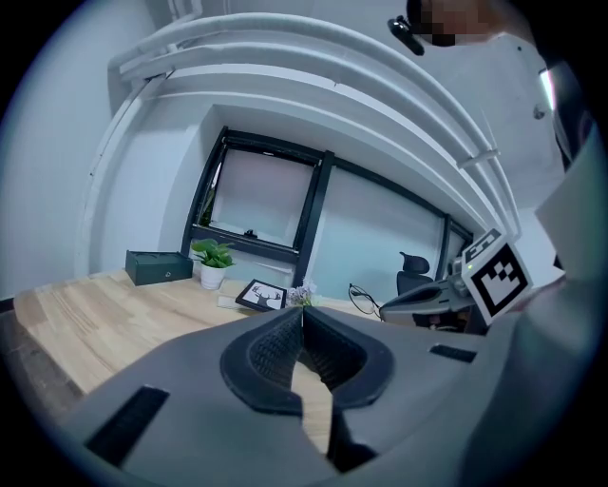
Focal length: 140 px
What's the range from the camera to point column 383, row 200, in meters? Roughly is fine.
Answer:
About 1.25 meters from the camera.
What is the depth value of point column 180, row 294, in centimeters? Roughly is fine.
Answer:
38 centimeters, roughly.
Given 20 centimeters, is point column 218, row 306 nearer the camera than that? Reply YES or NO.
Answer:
NO
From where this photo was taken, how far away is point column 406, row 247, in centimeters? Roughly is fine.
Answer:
Its depth is about 133 centimeters.
